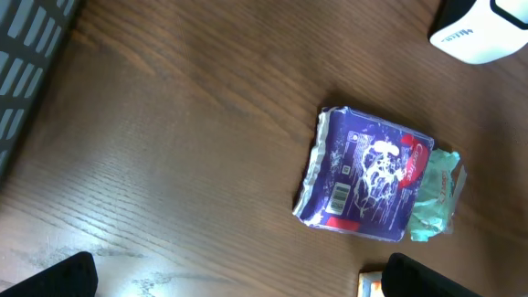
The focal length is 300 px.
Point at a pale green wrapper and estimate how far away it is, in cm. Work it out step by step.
Location: (437, 196)
Endpoints: (425, 241), (451, 152)
Apparent size = √((451 − 425)² + (241 − 152)²) = 93 px
Actual size ≈ 11.6 cm
Distance from the camera = focal length × actual size / apparent size = 300 × 11.6 / 93 = 37.4 cm
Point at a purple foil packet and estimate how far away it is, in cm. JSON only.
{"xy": [364, 178], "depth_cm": 30.4}
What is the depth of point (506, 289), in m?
0.452
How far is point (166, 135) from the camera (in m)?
0.313
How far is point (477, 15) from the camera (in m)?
0.309
